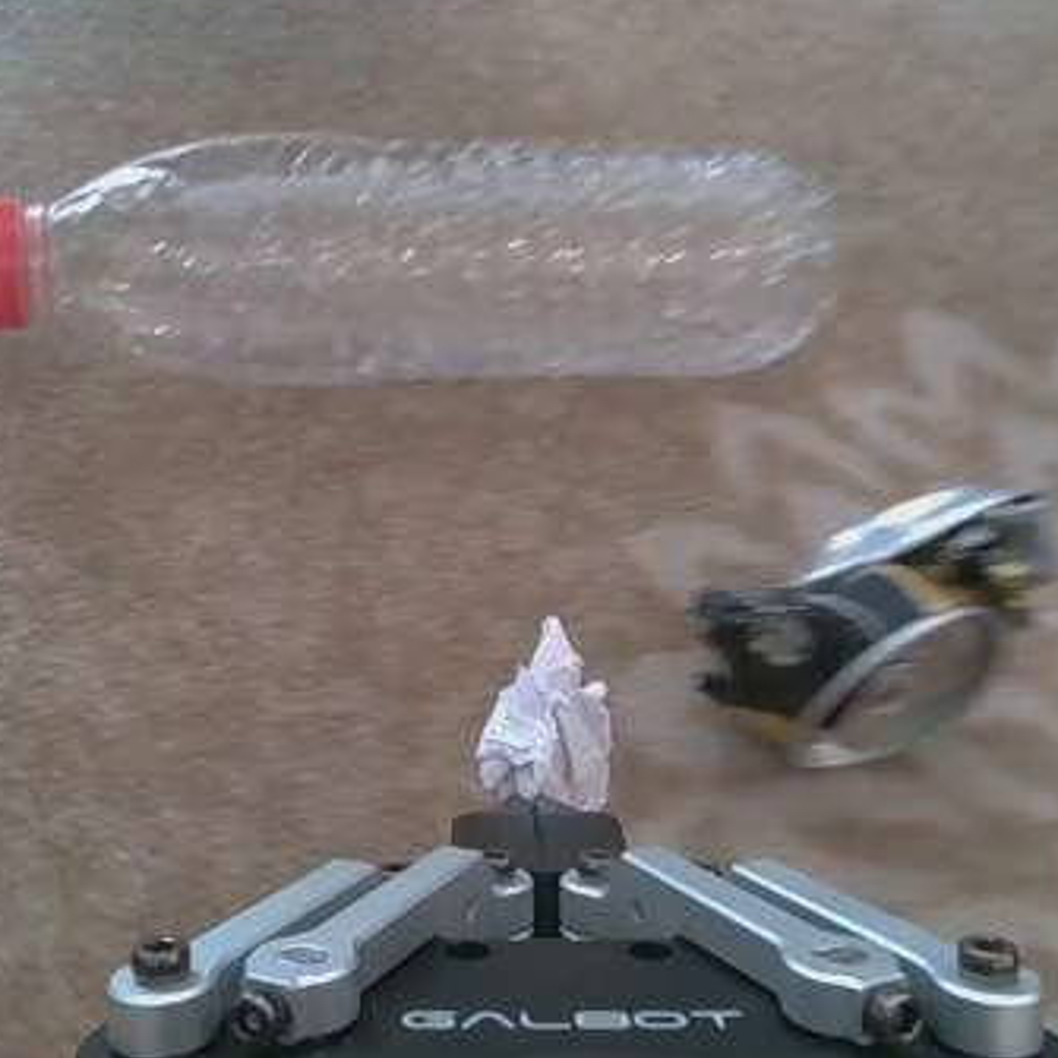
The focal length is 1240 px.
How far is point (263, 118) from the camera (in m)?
0.409
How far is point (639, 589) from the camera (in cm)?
31.3
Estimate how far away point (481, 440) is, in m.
0.334
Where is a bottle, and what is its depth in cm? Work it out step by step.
Position in the image: (254, 257)
Edges: (383, 140), (383, 380)
Size in pixels = 380 − 140 = 240 px
Actual size ≈ 6.0 cm
Depth = focal length × actual size / size in pixels = 1240 × 6.0 / 240 = 31.0 cm
